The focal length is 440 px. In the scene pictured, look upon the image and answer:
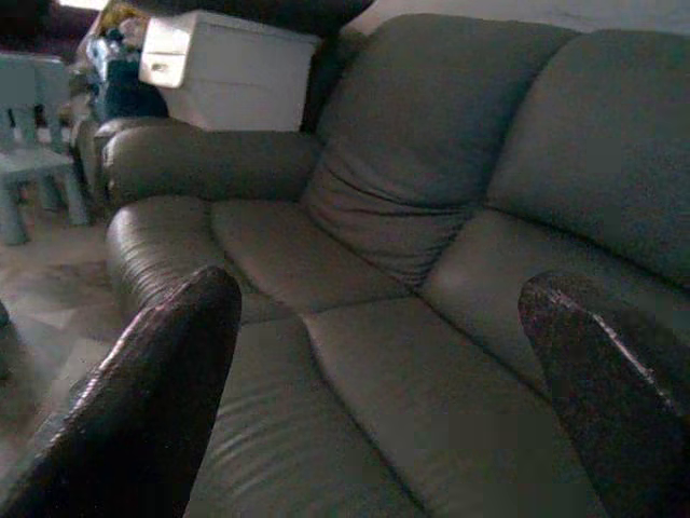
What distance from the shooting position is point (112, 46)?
150.5cm

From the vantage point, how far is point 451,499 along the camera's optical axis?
513 millimetres

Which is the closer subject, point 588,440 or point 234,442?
point 588,440

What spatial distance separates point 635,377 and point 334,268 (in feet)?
2.976

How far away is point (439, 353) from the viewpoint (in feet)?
2.513

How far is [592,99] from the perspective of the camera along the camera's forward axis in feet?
2.418

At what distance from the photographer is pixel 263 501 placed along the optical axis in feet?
1.588

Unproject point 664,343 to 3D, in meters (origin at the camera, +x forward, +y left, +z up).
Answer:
(0.067, -0.049, -0.014)

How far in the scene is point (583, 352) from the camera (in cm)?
7.7

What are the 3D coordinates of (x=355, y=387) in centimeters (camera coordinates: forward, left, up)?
(66.4, -1.3, -20.1)

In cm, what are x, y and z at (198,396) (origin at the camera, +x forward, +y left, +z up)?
(7.7, 2.6, -2.5)

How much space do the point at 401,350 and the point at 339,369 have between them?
123 mm

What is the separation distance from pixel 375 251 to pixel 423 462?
53.5 cm

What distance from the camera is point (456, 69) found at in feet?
2.992

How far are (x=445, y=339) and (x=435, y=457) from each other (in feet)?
0.906

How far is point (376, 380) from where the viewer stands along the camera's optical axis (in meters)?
0.684

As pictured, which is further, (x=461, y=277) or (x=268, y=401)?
(x=461, y=277)

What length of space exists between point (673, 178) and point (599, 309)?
70.6cm

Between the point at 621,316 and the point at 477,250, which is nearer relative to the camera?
the point at 621,316

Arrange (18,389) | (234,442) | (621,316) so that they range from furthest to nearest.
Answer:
(18,389)
(234,442)
(621,316)

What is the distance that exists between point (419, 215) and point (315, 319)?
35.0cm

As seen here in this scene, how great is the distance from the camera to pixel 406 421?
0.612 meters

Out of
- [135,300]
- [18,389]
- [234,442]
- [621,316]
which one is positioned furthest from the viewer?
[18,389]
